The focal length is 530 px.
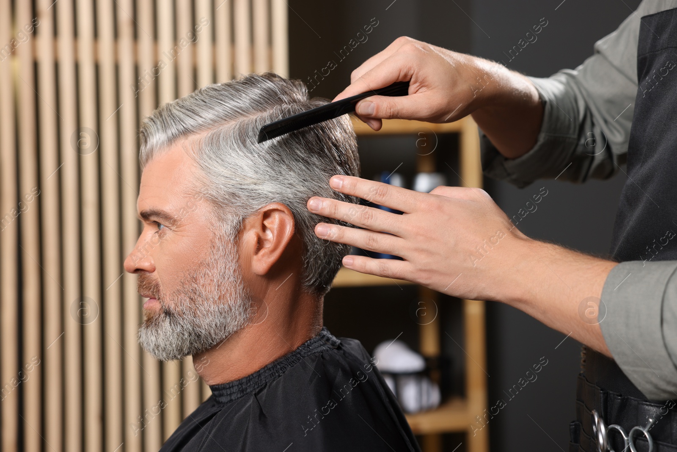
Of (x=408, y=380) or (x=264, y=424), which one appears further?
(x=408, y=380)

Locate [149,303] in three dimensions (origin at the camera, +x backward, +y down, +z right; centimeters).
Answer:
(-112, 16, -40)

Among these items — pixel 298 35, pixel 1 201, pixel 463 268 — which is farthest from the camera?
pixel 298 35

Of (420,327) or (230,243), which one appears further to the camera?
(420,327)

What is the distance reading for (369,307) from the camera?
2.42m

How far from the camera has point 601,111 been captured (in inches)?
53.7

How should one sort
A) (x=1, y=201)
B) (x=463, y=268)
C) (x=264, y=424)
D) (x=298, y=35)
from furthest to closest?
(x=298, y=35) → (x=1, y=201) → (x=264, y=424) → (x=463, y=268)

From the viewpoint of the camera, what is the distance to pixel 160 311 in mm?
1094

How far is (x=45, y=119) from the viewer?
201 cm

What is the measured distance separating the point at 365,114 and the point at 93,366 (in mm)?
1646

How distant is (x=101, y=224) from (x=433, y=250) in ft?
5.98

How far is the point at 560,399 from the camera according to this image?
2432mm

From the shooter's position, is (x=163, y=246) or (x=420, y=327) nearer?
(x=163, y=246)

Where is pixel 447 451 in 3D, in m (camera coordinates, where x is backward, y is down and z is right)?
(-2.50, 1.06, 0.51)

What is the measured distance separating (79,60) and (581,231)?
221cm

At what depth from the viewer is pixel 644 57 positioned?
1.05 metres

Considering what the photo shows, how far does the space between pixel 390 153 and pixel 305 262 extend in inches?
51.9

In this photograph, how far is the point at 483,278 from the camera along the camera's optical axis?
0.77m

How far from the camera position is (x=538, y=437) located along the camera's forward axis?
246 cm

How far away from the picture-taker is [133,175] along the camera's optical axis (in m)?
2.04

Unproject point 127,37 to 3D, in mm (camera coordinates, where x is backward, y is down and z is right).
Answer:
(-2018, -715, -799)

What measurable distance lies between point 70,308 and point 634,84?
2003 mm

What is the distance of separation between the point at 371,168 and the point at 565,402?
1.38 m
